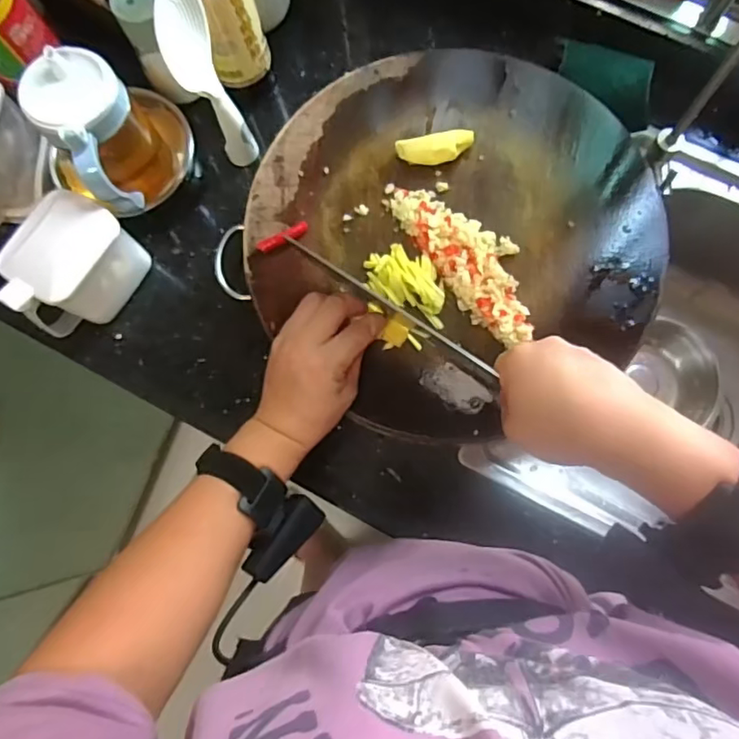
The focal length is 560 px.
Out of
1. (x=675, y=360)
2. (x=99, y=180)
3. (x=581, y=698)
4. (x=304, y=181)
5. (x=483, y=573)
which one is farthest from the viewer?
(x=675, y=360)

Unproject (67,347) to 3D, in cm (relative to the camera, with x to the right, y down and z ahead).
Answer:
(-28.6, -2.2, 55.1)

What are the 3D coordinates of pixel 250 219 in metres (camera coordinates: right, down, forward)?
(-0.108, -0.137, 0.514)

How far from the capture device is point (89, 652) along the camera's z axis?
320 mm

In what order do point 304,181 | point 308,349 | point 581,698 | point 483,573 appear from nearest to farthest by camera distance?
point 581,698, point 483,573, point 308,349, point 304,181

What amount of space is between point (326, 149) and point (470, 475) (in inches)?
13.03

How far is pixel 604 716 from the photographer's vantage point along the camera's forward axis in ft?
0.63

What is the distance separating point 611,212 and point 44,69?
49.4 cm

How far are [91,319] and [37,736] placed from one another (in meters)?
0.35

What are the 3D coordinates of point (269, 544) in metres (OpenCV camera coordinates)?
(-0.076, 0.134, 0.443)

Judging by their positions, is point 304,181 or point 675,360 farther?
point 675,360

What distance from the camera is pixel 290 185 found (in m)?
0.52

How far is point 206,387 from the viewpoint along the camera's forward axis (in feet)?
1.79

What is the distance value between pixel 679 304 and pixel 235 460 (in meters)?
0.63

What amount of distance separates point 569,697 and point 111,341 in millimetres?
494

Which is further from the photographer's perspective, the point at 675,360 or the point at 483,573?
the point at 675,360

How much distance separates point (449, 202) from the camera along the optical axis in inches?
19.97

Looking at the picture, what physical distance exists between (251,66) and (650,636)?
57.0cm

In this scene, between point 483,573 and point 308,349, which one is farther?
point 308,349

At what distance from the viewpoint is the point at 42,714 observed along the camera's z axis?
0.945 ft

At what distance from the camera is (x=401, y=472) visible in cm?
51.9

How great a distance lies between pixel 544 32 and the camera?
22.32 inches

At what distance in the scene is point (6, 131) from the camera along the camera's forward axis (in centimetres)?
56.8
